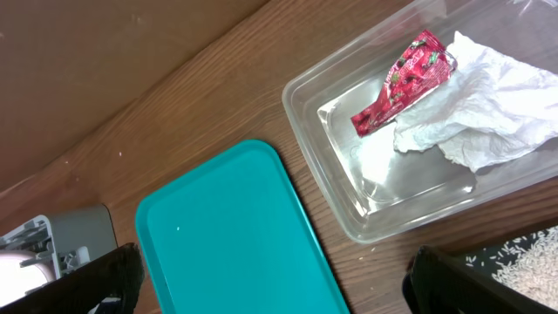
**what's the forward distance to the napkin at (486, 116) from the fingertips along the gripper's pointing direction
(Unit: centimeters) No need to be exact.**
19 cm

**Say whether the arm needs to shift left or right to align with the napkin.**
Right

**Say the depth of the red wrapper. (Unit: centimeters) No need to be exact.**
32 cm

